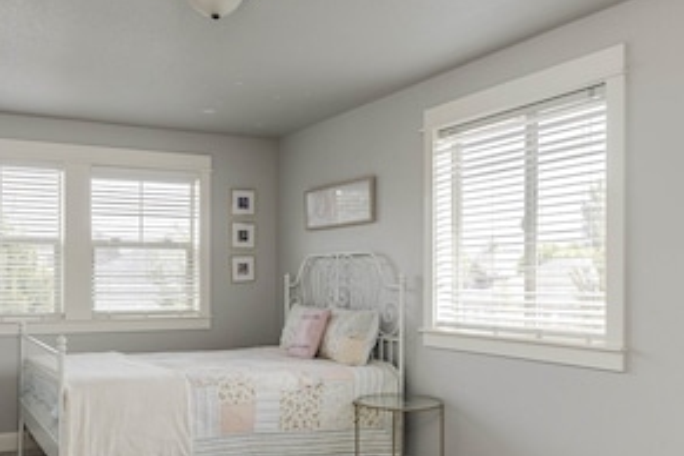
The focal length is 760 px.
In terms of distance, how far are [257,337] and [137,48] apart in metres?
2.86

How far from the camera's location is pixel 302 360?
4.72 m

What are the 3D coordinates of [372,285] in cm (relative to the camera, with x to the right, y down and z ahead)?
(18, 38, 493)

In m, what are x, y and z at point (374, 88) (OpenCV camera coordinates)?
(0.18, -0.83, 4.69)

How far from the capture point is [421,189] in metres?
4.51

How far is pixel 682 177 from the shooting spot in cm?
311

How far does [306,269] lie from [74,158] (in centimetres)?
186

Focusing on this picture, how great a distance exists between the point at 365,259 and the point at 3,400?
105 inches

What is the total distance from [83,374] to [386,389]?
68.4 inches

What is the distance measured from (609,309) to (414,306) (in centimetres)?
142

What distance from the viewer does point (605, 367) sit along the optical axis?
3335 millimetres

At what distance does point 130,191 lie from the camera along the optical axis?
18.3ft

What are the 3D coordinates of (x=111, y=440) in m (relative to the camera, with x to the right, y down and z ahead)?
(-1.13, 1.04, 3.58)

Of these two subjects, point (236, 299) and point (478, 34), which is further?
point (236, 299)

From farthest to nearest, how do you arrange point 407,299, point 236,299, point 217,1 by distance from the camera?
point 236,299 → point 407,299 → point 217,1

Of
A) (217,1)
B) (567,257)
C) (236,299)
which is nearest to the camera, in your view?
(217,1)

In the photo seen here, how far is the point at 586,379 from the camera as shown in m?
3.43

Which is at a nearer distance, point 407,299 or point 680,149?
point 680,149

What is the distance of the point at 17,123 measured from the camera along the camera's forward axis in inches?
203

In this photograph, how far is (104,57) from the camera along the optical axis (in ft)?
12.9

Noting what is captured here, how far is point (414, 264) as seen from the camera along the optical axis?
4.56 m

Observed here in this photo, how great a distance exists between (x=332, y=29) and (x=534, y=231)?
1366 millimetres

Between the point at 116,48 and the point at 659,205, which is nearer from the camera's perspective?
the point at 659,205
